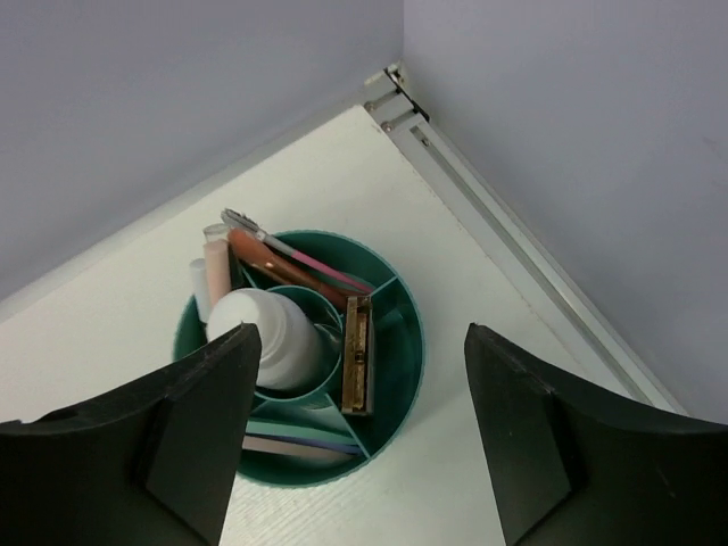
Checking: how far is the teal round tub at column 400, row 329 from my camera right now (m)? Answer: 0.290
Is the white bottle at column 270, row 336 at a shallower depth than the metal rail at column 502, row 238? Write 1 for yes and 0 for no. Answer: 1
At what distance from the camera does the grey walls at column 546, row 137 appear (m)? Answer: 0.329
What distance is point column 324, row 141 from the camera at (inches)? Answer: 16.2
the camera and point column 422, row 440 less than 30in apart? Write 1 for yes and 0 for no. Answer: 1
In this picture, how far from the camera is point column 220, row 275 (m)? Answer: 0.245
